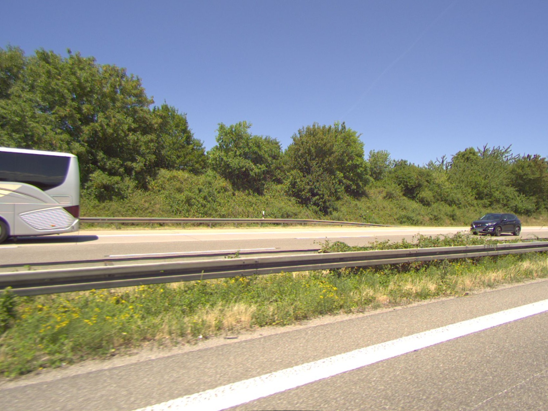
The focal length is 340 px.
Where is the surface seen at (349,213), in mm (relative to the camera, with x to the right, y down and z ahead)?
(7958, 775, 35157)

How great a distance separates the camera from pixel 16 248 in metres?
11.5

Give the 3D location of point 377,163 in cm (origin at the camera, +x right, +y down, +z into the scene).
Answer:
(2179, -851, 6997)

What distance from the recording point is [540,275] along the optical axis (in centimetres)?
796

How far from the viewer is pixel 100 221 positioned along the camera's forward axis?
47.5 feet

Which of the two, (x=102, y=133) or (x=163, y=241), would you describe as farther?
(x=102, y=133)

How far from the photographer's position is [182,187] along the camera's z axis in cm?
2828

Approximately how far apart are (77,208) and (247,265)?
1141 cm

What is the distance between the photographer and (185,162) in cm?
3184

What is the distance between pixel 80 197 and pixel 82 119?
1739 centimetres

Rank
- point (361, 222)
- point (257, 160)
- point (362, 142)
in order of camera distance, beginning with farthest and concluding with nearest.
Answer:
point (362, 142), point (257, 160), point (361, 222)

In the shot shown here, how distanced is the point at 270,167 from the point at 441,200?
25.8m

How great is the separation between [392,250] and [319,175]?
1088 inches

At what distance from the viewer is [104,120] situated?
85.8 feet

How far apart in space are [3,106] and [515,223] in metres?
37.5

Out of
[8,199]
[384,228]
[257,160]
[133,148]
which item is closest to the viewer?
[8,199]

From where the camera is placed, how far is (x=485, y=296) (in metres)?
5.79

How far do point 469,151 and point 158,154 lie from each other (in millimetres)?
52395

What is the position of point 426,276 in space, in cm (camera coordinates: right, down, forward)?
(314, 141, 679)

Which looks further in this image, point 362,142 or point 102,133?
point 362,142

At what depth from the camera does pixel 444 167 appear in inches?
2048

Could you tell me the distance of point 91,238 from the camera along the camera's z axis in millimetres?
15063

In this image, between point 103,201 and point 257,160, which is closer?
point 103,201
